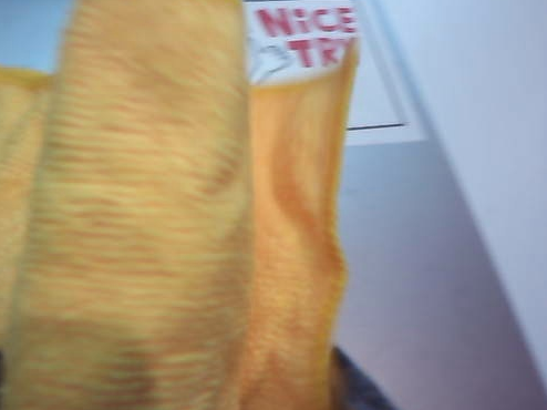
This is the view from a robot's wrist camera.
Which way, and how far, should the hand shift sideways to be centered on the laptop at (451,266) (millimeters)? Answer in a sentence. The side-to-side move that centers the gripper on the laptop at (451,266) is 96 mm to the right.
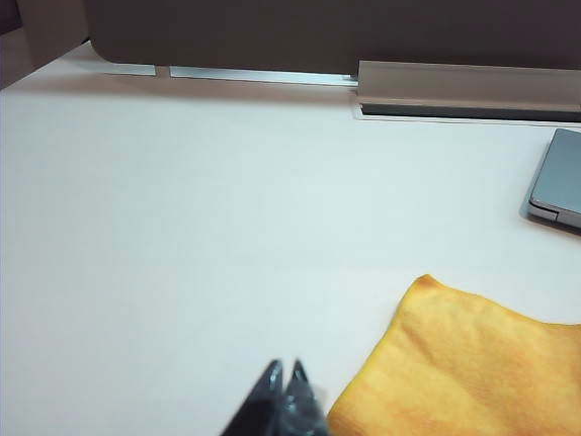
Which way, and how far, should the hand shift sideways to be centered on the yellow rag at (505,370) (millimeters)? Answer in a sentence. The side-to-side move that centers the gripper on the yellow rag at (505,370) is 108 mm to the right.
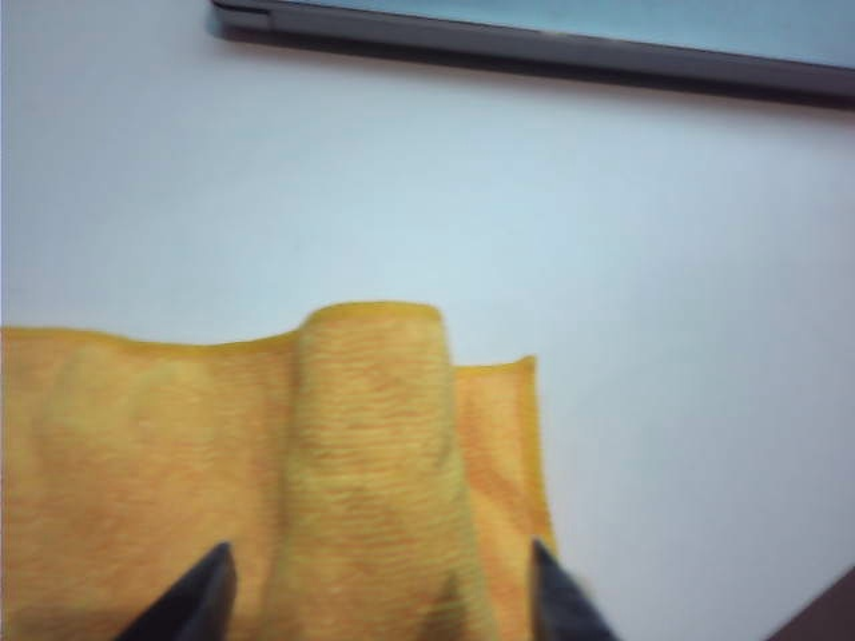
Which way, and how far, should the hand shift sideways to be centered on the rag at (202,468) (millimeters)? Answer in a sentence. The side-to-side move that centers the gripper on the rag at (202,468) is 55 mm to the left.
